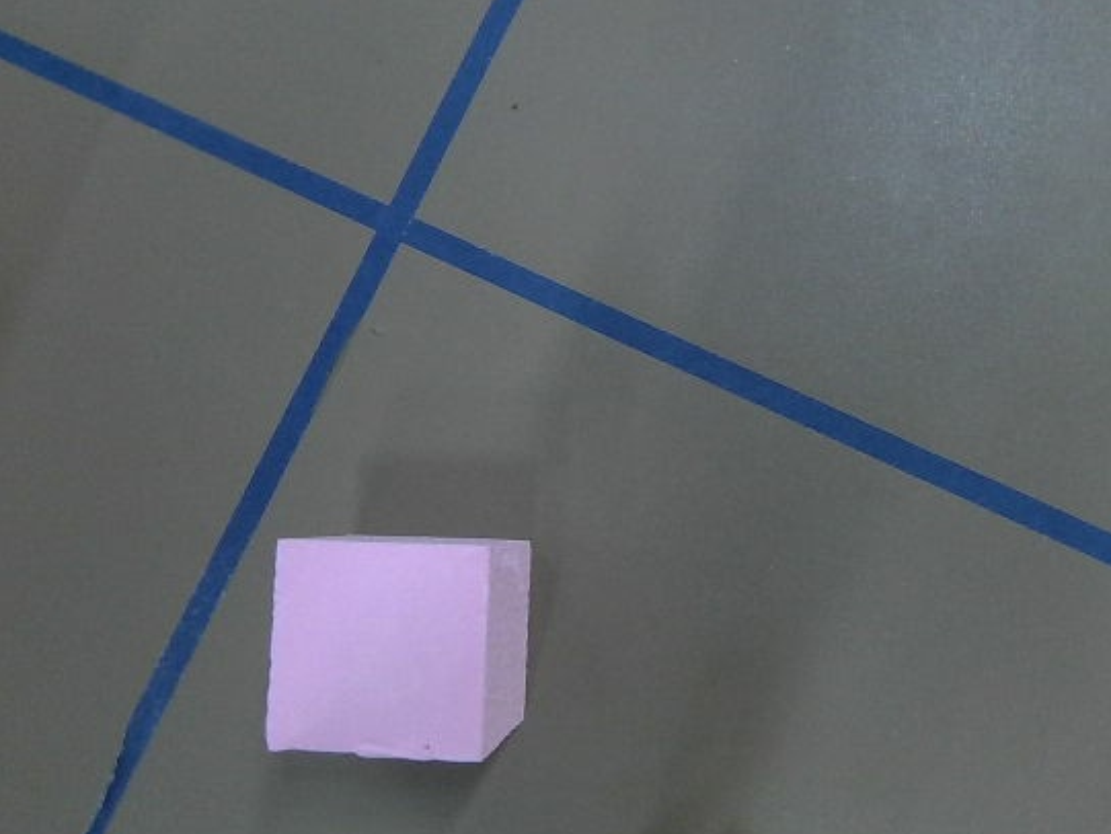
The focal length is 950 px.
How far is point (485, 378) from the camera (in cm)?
33.6
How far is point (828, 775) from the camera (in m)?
0.318
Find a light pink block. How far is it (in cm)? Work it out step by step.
Position in the image: (397, 631)
Edge pixels: (271, 643), (524, 652)
Size in the image = √((524 - 271)² + (652 - 643)²) = 253 px
True size ≈ 7.8 cm
Distance from the camera = focal length · true size / size in the image = 950 · 7.8 / 253 = 29.3 cm
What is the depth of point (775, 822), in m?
0.318
